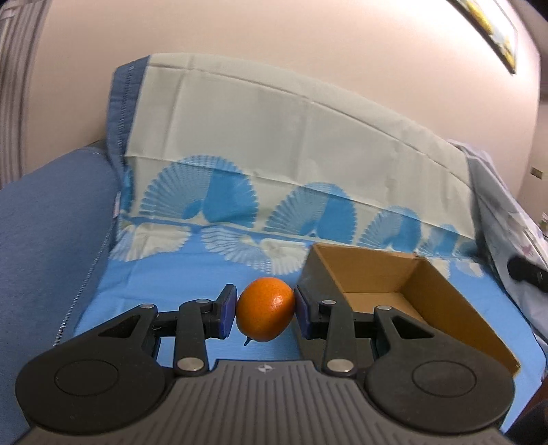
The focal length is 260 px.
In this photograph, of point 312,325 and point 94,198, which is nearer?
point 312,325

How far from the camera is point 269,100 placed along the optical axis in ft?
1.81

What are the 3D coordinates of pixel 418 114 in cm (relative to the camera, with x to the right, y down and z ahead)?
(60.2, -45.6, 80.7)

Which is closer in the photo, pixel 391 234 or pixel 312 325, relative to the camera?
pixel 312 325

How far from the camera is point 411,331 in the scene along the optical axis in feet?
0.25

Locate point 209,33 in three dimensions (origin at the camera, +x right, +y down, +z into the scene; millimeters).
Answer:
(-166, -560, 558)

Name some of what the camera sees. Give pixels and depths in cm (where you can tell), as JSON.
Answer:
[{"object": "blue patterned bedsheet", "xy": [192, 267], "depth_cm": 47.8}, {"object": "floral cloth", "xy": [506, 212]}, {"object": "small orange fruit", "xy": [265, 310], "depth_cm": 13.5}, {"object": "blue blanket", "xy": [44, 233]}, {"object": "pale folded cover", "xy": [307, 137], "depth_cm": 60.4}, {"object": "open cardboard box", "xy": [431, 300], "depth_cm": 43.9}]

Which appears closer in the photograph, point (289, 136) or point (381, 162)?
point (289, 136)

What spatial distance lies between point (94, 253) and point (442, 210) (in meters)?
1.07

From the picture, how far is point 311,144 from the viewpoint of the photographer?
612 millimetres

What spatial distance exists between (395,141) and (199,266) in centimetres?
65.5

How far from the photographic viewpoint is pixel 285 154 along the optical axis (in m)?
0.60

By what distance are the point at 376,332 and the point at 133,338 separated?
3.39 inches

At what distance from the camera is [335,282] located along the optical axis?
1.048 ft

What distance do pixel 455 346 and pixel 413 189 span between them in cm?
83.0

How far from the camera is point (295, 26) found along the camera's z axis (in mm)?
596

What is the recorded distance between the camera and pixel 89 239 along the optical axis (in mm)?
335

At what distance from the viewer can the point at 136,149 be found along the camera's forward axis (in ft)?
1.63
